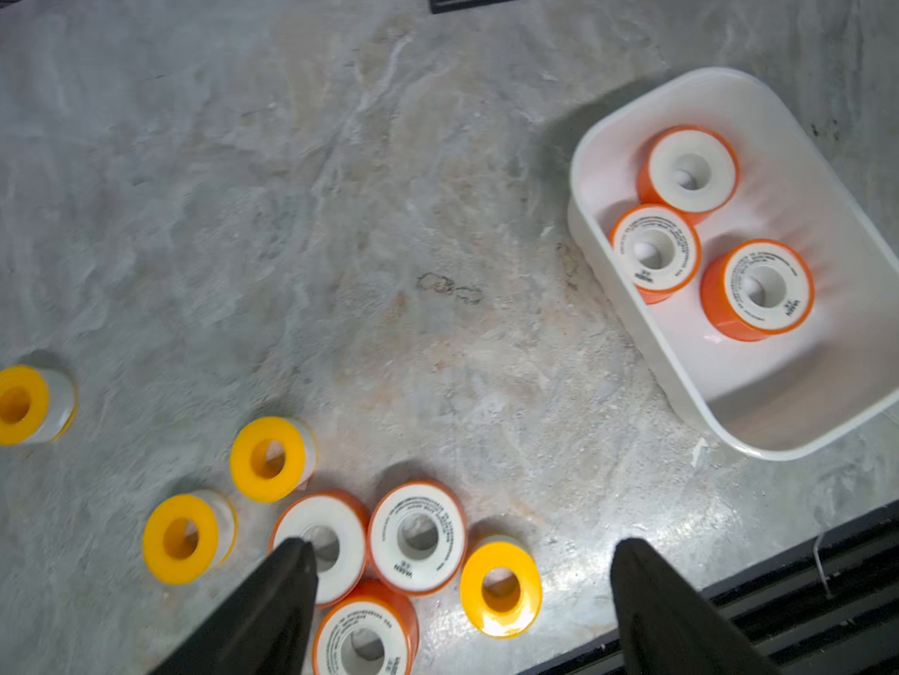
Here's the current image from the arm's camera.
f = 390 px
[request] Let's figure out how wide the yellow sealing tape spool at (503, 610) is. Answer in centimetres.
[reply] 5.8
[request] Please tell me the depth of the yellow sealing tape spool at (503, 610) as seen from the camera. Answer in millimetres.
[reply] 280
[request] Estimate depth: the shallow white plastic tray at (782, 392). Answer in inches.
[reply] 11.8
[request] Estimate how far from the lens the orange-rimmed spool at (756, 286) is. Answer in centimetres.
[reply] 31.9
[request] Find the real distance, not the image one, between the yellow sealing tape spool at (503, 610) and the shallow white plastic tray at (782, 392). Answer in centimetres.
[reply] 26.2
